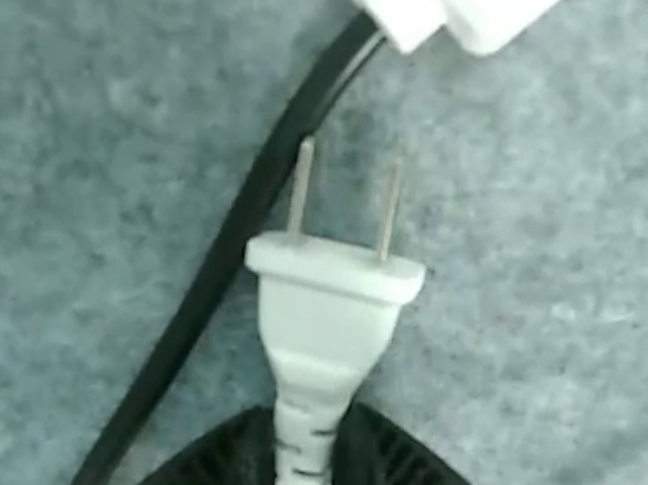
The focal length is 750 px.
Query: How far away does the surface at <292, 383> sit from the point where this was shot? Answer in a sentence.
Result: The distance between the lens and the surface at <292, 383> is 10.0 centimetres.
Query: Is the separation between the plug at <330, 301> and the camera under 20 centimetres? Reply YES or NO.
Result: YES
Query: Is the surface at <158, 174> nearer the camera than the surface at <496, 7>, or is it the reverse? Answer in a sentence.
Result: Of the surface at <158, 174> and the surface at <496, 7>, nearest the camera position is the surface at <496, 7>.
Query: Say how far the plug at <330, 301> is from the surface at <295, 148>. Answer in a sentence.
Result: Taking depth into account, the plug at <330, 301> and the surface at <295, 148> are 2.1 centimetres apart.
Query: From where this photo was taken, how far away is the surface at <173, 201>? Answer in a sentence.
Result: The distance between the lens and the surface at <173, 201> is 10.8 centimetres.
Query: What is the distance between the camera and the surface at <295, 148>? Answer in a sentence.
Result: Relative to the camera, the surface at <295, 148> sits at a depth of 10.1 centimetres.
